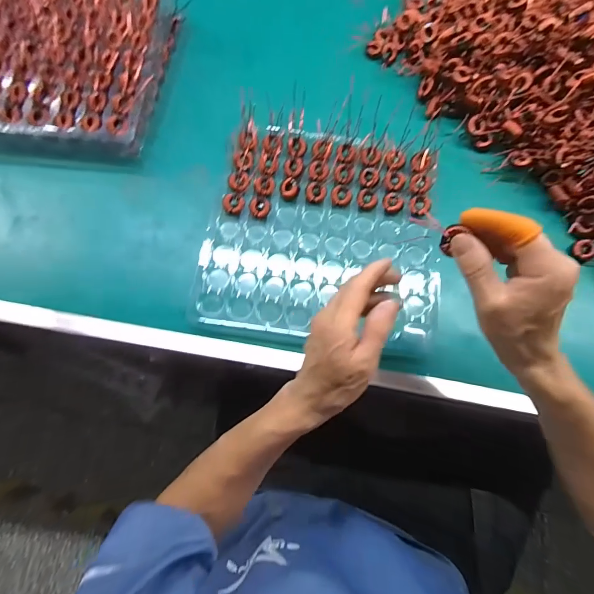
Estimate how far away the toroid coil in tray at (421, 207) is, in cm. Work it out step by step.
Edge pixels: (409, 206), (431, 206)
Real size ≈ 2.9 cm
Apparent size = 431 - 409 = 22 px
Focal length ≈ 340 px
Distance from the camera = focal length · real size / apparent size = 340 · 2.9 / 22 = 44.8 cm
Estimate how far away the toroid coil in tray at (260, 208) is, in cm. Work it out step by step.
Edge pixels: (260, 197), (260, 219)
Real size ≈ 2.9 cm
Apparent size = 219 - 197 = 22 px
Distance from the camera = focal length · real size / apparent size = 340 · 2.9 / 22 = 44.8 cm
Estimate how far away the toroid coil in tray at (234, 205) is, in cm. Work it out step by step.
Edge pixels: (222, 204), (244, 204)
Real size ≈ 2.9 cm
Apparent size = 244 - 222 = 22 px
Distance from the camera = focal length · real size / apparent size = 340 · 2.9 / 22 = 44.8 cm
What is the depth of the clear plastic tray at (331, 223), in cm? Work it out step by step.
Edge pixels: (199, 248), (440, 288)
Real size ≈ 31.2 cm
Apparent size = √((440 - 199)² + (288 - 248)²) = 244 px
Distance from the camera = focal length · real size / apparent size = 340 · 31.2 / 244 = 43.5 cm
